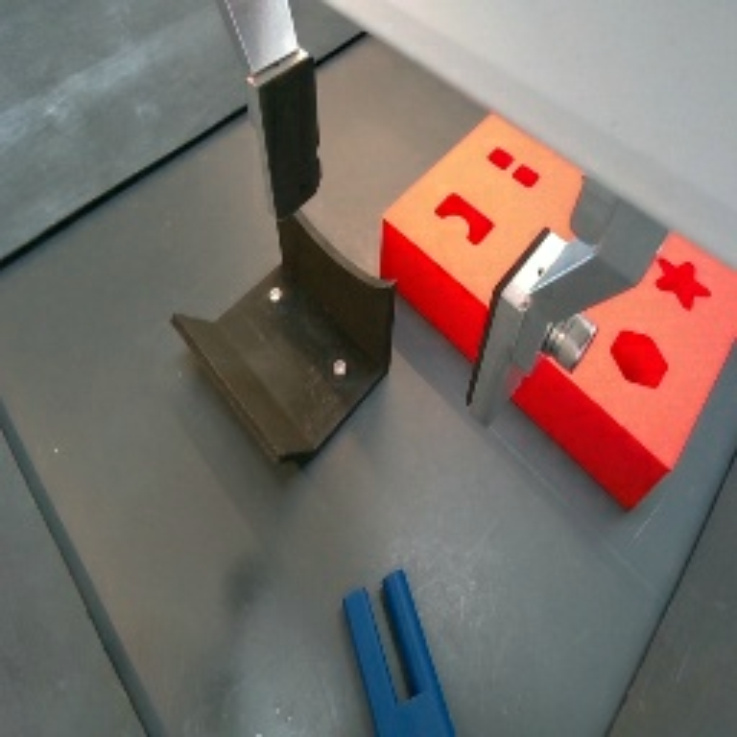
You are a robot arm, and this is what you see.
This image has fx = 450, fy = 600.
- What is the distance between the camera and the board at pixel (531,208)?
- around 35.1 centimetres
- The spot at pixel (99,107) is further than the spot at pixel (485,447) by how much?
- around 9.9 centimetres
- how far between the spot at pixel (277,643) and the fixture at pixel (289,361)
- around 14.7 centimetres
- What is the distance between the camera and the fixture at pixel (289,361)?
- around 33.9 centimetres
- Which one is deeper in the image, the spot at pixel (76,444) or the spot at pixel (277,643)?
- the spot at pixel (76,444)
